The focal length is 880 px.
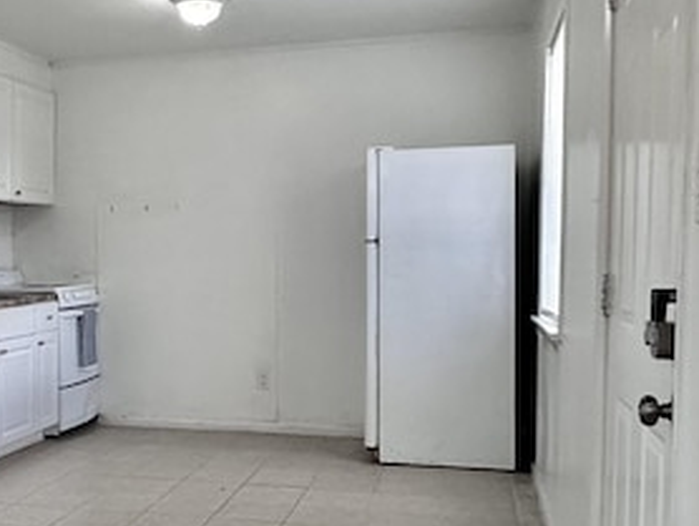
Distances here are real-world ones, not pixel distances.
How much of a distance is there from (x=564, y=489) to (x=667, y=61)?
190 cm

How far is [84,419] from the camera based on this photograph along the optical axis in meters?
5.57

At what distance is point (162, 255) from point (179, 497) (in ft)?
6.91

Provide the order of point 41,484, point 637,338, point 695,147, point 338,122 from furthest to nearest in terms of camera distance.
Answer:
point 338,122, point 41,484, point 637,338, point 695,147

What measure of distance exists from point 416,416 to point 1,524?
2311 millimetres

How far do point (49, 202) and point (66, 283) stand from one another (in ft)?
1.88

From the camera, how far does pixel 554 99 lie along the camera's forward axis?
4.39 metres

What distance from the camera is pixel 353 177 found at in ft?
18.8

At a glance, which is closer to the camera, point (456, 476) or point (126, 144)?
point (456, 476)

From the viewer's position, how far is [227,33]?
17.5ft

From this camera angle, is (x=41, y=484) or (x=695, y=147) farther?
(x=41, y=484)

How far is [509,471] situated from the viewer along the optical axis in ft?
16.2

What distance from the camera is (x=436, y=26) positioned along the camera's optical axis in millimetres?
5426

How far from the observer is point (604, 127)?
2580mm

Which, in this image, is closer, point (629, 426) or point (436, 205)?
point (629, 426)

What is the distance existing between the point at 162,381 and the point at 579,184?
11.7 ft

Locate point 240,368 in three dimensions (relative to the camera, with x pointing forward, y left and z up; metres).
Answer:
(5.80, 0.73, -0.70)

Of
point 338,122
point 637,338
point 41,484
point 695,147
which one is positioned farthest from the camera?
point 338,122

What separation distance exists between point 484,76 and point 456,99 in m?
0.20

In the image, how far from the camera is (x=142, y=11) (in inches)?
186

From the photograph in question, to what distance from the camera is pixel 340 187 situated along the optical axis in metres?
5.73

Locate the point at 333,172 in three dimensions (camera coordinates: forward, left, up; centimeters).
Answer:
(573, 13, 58)

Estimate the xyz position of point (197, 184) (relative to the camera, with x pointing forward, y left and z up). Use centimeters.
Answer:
(582, 102, 52)
